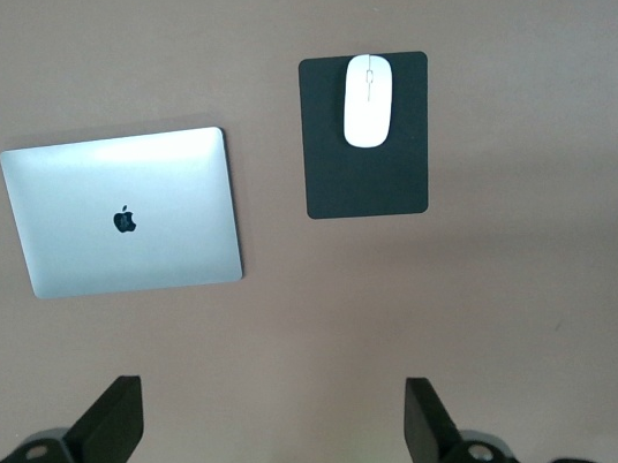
* **measured depth of the closed silver laptop at (125,227) (centimetres):** 61
* **the spot at (352,455) camera distance (centimetres):** 70
* **camera range gap the spot at (249,50) over the spot at (443,425) (centimetres):** 45
